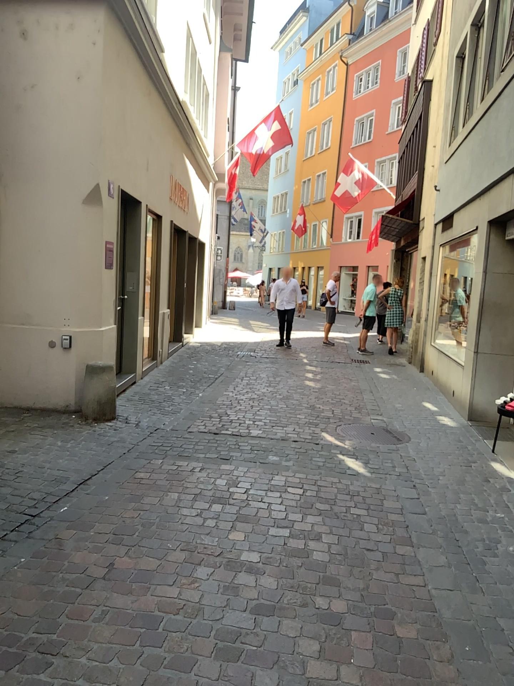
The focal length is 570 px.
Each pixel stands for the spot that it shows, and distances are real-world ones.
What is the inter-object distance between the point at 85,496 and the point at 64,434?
4.52ft

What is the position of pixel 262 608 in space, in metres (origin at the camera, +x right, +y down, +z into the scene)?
(0.02, 1.16, 2.49)

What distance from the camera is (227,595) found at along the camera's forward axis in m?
2.57

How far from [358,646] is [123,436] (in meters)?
3.12

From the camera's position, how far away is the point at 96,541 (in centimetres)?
301

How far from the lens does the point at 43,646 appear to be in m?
2.15

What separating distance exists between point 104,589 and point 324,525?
1.39 meters

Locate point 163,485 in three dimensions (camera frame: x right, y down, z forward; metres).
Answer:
(-0.64, 0.98, 3.90)

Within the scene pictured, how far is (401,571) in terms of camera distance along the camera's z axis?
2.94 m

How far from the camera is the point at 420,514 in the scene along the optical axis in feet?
12.1

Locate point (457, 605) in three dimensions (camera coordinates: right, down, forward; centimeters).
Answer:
(93, 123, 266)

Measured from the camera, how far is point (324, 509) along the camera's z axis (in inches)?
144

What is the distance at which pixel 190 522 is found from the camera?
3322 mm

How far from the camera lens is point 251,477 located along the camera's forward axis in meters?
4.18

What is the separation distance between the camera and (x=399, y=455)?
193 inches
